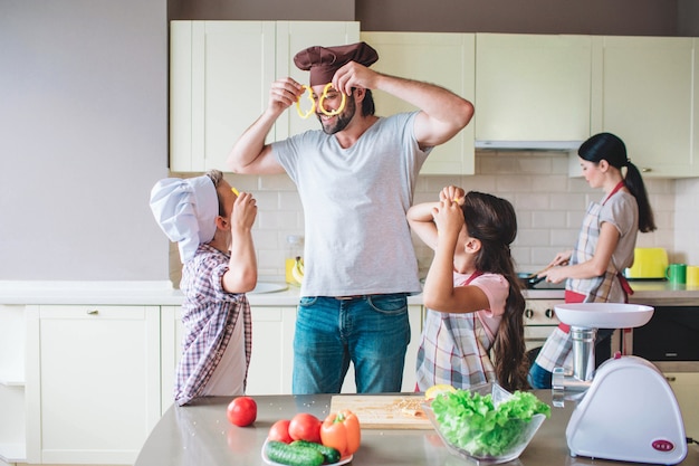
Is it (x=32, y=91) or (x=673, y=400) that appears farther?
(x=32, y=91)

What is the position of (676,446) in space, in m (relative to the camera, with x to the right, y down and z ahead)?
(0.65, 0.42, 1.49)

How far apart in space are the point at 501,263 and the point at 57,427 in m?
2.44

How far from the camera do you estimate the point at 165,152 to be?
12.6ft

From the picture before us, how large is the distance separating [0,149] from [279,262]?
5.14 ft

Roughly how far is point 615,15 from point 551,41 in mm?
712

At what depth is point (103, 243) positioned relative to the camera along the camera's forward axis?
3826 mm

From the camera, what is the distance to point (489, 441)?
143 cm

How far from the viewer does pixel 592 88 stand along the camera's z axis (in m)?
4.01

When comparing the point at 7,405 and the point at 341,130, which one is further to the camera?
the point at 7,405

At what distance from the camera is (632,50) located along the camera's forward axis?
4031mm

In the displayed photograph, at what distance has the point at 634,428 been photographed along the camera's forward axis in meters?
1.50

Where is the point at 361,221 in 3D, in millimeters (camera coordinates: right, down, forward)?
(38, -36, 2414)

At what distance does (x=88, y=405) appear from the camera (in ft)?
11.9

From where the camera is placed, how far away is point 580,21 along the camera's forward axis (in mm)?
4422

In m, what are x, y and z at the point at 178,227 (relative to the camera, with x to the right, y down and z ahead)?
(-0.46, -0.02, 2.03)

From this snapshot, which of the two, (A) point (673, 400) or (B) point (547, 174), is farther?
(B) point (547, 174)

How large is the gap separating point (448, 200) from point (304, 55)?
813 mm

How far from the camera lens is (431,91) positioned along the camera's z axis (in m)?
2.33

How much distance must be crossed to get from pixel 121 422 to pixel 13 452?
585 millimetres

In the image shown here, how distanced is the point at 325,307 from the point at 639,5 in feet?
10.3

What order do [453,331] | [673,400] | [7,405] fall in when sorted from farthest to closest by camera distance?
1. [7,405]
2. [453,331]
3. [673,400]

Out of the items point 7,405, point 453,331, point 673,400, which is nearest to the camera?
point 673,400
